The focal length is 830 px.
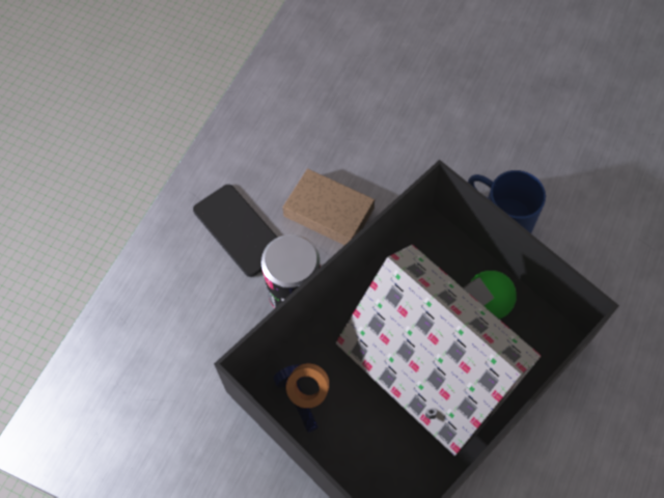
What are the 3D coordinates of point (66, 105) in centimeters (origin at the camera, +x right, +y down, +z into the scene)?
(-72.6, -39.4, 232.6)

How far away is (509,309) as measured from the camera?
43.24 inches

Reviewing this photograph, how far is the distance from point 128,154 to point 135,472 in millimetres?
1344

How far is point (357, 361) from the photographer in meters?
1.07

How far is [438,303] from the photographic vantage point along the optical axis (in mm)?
977

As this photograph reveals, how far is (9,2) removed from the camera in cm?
248.7

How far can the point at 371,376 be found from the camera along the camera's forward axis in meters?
1.07

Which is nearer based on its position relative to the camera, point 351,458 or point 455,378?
point 455,378

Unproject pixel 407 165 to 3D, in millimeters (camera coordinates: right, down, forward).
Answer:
(113, -125, 1248)

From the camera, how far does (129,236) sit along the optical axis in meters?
2.15

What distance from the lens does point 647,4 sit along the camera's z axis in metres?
1.38

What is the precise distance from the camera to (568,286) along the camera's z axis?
1073 mm

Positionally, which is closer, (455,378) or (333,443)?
(455,378)

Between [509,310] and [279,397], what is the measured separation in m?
0.33

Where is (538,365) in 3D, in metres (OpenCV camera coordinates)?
(0.277, 0.156, 1.107)

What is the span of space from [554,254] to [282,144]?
1.475 ft

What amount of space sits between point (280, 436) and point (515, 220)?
1.397 ft

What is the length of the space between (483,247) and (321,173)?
26.5cm

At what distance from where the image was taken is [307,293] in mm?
1061

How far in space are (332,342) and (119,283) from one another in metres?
0.31

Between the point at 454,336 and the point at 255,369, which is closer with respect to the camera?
the point at 454,336
